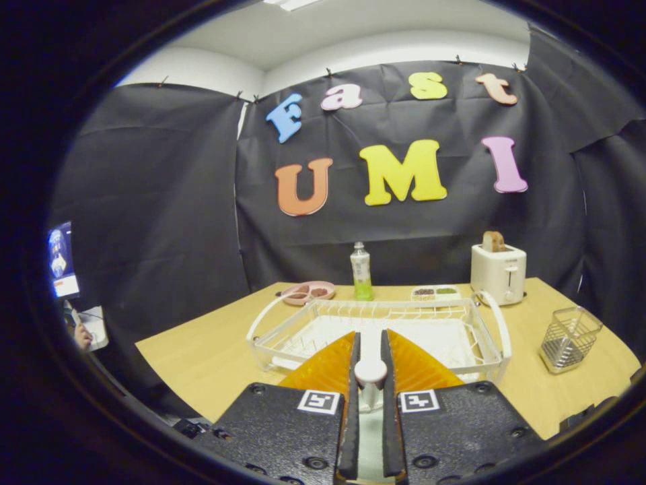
Please tell me the depth of the spot at pixel (280, 199) as seen from the camera.
A: 1082 millimeters
B: 606 millimeters
A
What's the distance between the plate located at (370, 373) and the green-bottomed bottle located at (361, 272)?
A: 297 millimeters
B: 149 millimeters
C: 596 millimeters
C
How far is the spot at pixel (289, 182) away from the white toaster located at (498, 272)?
A: 475 millimeters
B: 226 millimeters
C: 998 millimeters
D: 2097 millimeters
C
